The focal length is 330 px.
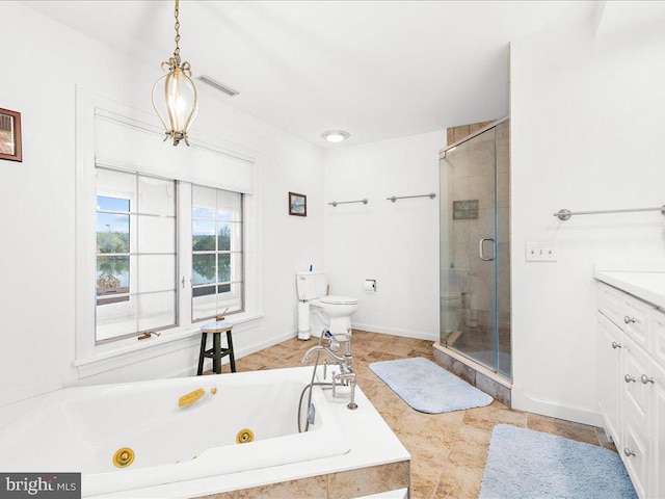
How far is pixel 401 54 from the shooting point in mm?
2268

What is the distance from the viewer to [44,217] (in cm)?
184

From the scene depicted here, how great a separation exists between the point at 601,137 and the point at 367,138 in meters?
2.45

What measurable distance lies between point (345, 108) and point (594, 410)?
2.96 m

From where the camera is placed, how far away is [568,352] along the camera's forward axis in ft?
6.56

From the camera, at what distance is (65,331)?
1.93m

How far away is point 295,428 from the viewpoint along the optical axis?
5.67ft

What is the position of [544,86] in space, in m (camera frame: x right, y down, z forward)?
(1.34, -1.03, 2.06)

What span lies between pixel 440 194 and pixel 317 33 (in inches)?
72.5

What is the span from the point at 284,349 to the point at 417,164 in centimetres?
255

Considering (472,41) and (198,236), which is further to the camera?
(198,236)

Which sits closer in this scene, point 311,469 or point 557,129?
point 311,469

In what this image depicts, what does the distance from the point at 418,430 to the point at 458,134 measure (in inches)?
118

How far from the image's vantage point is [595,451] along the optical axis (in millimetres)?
1668

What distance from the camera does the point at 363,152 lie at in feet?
13.6

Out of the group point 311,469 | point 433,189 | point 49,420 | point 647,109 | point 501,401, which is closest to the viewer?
point 311,469

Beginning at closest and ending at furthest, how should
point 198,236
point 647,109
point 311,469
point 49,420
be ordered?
point 311,469, point 49,420, point 647,109, point 198,236

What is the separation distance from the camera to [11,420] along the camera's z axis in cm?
142

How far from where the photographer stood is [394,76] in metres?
2.55

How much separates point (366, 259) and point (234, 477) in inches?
127

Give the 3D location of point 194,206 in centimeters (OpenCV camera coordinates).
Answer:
(-120, -37, 283)

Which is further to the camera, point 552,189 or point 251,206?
point 251,206

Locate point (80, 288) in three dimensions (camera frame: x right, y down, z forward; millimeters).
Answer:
(-1533, 237, 1985)
